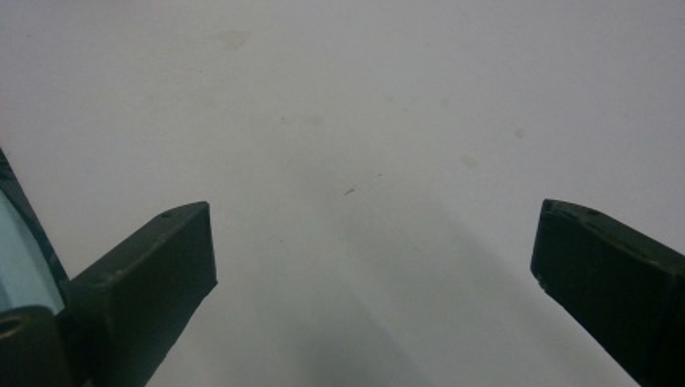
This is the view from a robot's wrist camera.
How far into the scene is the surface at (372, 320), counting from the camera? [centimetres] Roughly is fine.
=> It's roughly 15 centimetres from the lens.
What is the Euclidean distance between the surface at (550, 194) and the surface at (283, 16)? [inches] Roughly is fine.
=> About 8 inches, straight-line.
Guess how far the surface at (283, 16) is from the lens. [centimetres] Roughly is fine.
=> The surface at (283, 16) sits about 26 centimetres away.
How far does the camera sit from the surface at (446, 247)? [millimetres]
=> That's 167 millimetres.
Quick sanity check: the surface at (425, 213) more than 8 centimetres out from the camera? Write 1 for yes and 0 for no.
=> 1
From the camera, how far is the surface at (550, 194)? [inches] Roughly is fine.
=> I'd estimate 7 inches.
